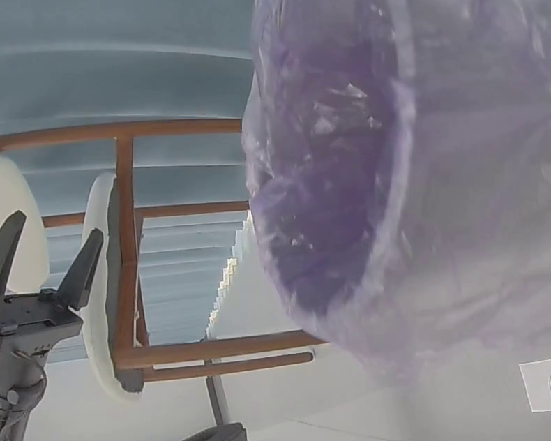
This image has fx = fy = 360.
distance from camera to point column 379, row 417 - 59.3cm
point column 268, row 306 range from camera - 127.2cm
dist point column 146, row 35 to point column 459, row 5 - 63.4cm
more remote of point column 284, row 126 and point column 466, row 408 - Point column 466, row 408
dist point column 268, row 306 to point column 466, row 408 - 94.1cm
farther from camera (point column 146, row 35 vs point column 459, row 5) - Point column 146, row 35
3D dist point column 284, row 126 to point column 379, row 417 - 55.5cm
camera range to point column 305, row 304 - 22.4cm
